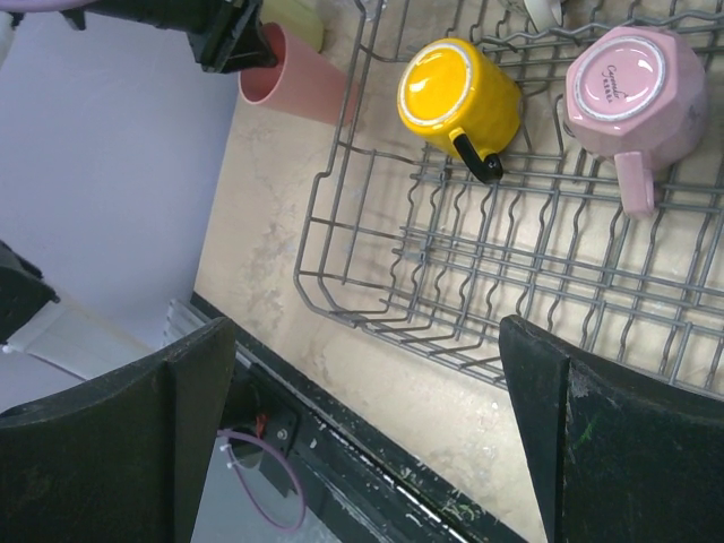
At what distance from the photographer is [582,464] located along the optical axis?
91 millimetres

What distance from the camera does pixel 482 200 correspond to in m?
0.426

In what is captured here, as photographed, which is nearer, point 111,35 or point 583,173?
point 583,173

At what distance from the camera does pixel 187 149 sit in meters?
0.743

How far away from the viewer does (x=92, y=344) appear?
42.7cm

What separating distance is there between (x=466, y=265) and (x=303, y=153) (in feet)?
0.996

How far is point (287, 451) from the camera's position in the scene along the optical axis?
59.6 cm

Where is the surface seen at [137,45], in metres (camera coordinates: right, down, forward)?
(-0.342, -0.341, 0.646)

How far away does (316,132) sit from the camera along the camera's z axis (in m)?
0.604

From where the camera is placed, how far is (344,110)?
51.6cm

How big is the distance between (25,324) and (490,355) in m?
0.411

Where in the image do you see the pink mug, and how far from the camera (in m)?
(634, 79), 0.250 m

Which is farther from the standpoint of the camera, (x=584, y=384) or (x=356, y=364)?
(x=356, y=364)

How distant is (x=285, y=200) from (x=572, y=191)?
1.295 feet

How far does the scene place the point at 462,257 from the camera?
17.68 inches

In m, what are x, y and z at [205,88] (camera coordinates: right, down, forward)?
(-0.276, -0.317, 0.740)

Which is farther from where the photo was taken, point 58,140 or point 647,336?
point 58,140

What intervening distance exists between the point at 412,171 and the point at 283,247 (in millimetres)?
236
